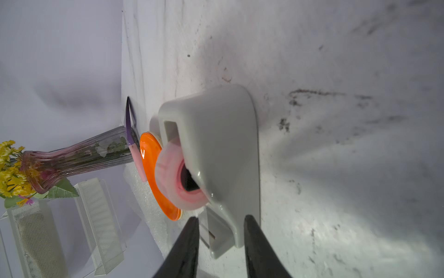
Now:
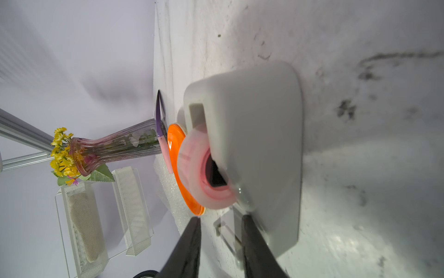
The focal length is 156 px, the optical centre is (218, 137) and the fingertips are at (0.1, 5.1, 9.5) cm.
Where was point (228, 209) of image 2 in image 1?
[203, 209]
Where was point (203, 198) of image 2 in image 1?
[180, 202]
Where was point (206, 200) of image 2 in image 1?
[182, 204]
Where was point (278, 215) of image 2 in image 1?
[243, 208]
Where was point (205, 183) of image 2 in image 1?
[181, 188]
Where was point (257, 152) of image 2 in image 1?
[224, 159]
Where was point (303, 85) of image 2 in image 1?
[255, 105]
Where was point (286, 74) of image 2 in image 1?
[242, 96]
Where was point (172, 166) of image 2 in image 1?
[146, 174]
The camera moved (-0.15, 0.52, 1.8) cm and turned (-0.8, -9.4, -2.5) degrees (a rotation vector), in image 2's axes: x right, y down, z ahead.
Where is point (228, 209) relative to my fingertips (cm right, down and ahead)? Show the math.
In image 1: (203, 209)
Lens distortion: small
Corrected for the turn = (203, 209) rotated by (0.8, 9.4, 2.5) degrees = (226, 206)
Parallax in y = 206 - 209 = -3 px, too small to triangulate
Depth by eye ~ 12.9 cm
Right of the camera ~ 0.8 cm
Down from the camera ~ 5.6 cm
Offset = (right, down, depth) - fingertips = (0.8, 5.6, 12.9) - (0.1, 5.1, 9.5) = (0.7, 0.5, 3.4) cm
Between the fingers? no
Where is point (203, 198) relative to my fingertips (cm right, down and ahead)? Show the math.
In image 1: (180, 202)
Lens distortion: small
Corrected for the turn = (180, 202) rotated by (0.8, 9.4, 2.5) degrees = (204, 197)
Parallax in x = 204 - 203 = 1 px, too small to triangulate
Depth by eye ~ 8.6 cm
Right of the camera ~ -0.8 cm
Down from the camera ~ 3.1 cm
Offset = (right, down, depth) - fingertips = (-0.8, 3.1, 8.6) - (0.1, 5.1, 9.5) = (-0.9, -2.0, -0.9) cm
Between the fingers? no
